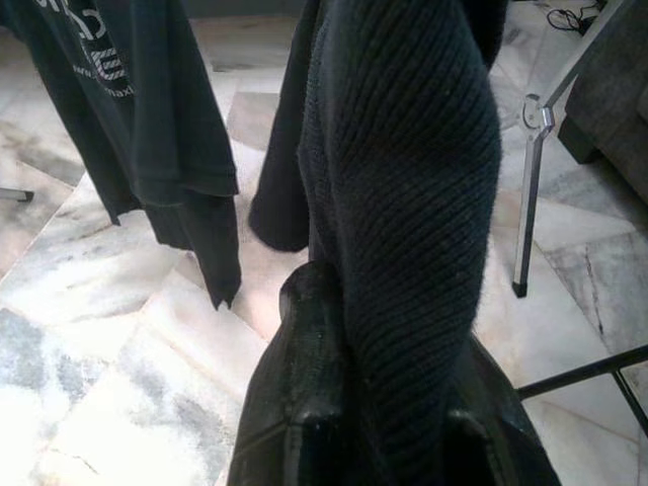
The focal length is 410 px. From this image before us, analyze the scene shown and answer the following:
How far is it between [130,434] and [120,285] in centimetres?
29.9

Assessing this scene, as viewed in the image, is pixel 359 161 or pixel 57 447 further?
pixel 57 447

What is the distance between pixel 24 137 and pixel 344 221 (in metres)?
1.330

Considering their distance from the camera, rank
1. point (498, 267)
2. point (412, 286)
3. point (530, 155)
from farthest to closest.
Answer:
point (498, 267) → point (530, 155) → point (412, 286)

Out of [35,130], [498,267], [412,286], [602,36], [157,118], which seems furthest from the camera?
[35,130]

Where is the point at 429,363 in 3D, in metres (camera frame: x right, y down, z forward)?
(0.014, 0.016, 0.056)

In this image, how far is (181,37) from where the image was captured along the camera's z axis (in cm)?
31.2

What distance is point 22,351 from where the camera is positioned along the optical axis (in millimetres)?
762

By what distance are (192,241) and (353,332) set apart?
541mm

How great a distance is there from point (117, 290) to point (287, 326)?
0.886 metres

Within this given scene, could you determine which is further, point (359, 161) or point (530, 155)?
point (530, 155)

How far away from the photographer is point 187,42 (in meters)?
0.317

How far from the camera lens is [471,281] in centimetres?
5.7

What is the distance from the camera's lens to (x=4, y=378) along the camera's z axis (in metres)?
0.733

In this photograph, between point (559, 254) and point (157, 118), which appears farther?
point (559, 254)

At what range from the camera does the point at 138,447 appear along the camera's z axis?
683 mm

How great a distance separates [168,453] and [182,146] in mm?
548

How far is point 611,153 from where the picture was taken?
1.015 m

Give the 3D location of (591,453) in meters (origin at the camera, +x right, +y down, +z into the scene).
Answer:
(0.472, 0.374, 0.732)

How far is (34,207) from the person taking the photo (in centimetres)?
95.5

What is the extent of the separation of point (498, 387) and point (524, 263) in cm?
88.5

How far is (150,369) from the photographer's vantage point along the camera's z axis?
2.474ft

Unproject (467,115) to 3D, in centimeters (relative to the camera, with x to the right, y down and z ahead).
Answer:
(1.9, -1.7, 5.5)
